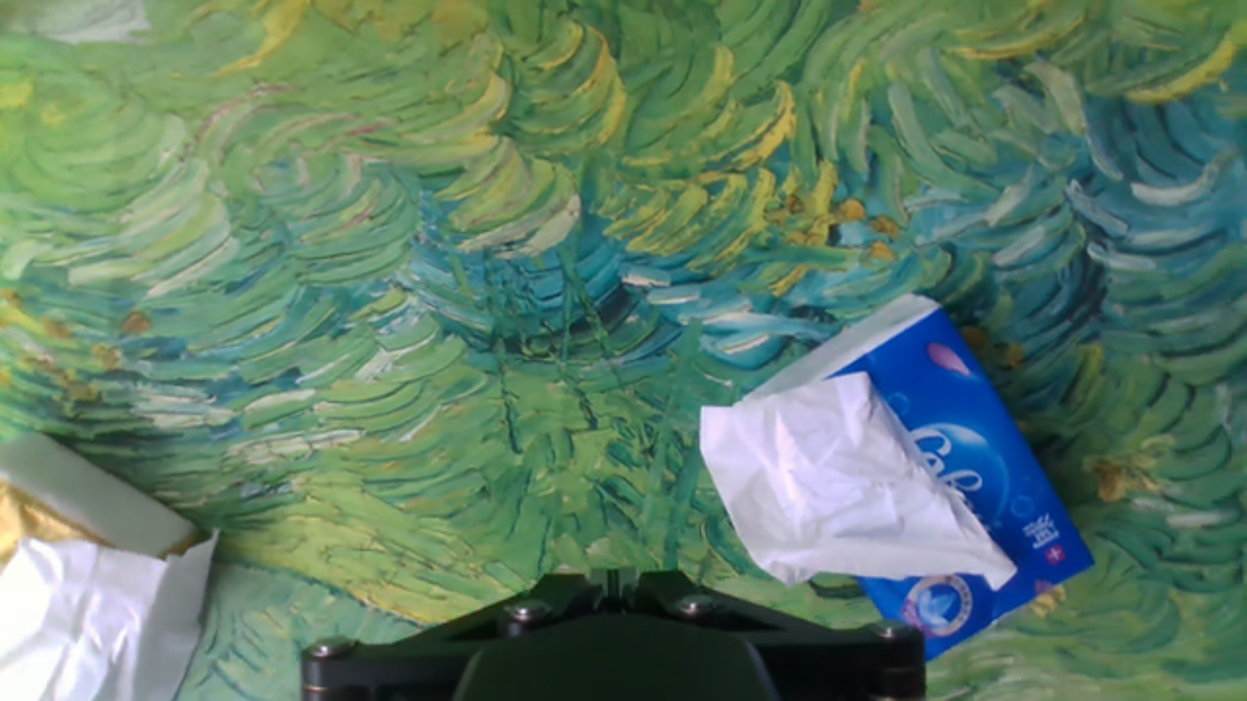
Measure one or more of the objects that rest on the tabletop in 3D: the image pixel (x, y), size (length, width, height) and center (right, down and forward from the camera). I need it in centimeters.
- blue tissue box: [914, 357], [13.9, 8.7, 4.7], [12.6, 5.3, 38.6] cm

